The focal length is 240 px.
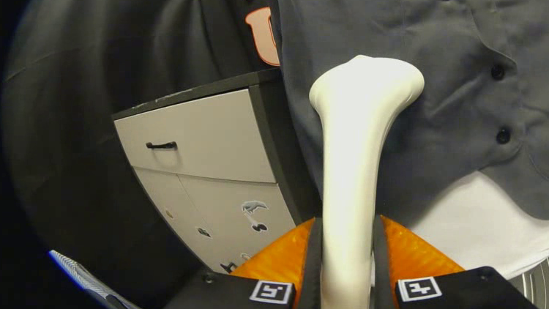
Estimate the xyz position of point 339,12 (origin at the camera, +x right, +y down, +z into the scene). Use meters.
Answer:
(0.060, -0.176, 0.210)

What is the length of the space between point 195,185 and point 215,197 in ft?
0.176

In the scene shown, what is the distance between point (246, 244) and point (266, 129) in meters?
0.379

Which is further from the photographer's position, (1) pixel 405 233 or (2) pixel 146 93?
(2) pixel 146 93

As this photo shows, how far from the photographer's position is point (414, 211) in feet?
0.774

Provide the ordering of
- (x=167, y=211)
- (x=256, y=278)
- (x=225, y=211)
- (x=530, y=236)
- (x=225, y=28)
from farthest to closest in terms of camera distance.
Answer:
1. (x=225, y=28)
2. (x=167, y=211)
3. (x=225, y=211)
4. (x=530, y=236)
5. (x=256, y=278)

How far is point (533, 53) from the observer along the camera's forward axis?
0.341 feet

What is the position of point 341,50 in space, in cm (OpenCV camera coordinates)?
(6.6, -12.4, 22.2)

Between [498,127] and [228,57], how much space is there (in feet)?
4.095

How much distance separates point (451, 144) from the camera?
0.190 m

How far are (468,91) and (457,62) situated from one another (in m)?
0.034

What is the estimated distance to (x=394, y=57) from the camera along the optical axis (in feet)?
0.637

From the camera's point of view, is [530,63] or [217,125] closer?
[530,63]

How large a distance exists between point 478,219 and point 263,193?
0.316m

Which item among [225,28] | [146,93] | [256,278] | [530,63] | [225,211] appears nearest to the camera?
[256,278]

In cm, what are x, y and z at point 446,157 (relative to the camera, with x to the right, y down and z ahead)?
(17.0, 0.9, 19.6)

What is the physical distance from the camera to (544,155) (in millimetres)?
127

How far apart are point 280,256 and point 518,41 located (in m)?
0.286

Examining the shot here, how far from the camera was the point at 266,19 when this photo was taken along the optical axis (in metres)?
0.926

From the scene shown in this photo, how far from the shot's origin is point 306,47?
23.9 centimetres

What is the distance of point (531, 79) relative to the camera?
116 mm

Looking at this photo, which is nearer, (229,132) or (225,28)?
(229,132)

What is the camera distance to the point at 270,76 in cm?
28.7
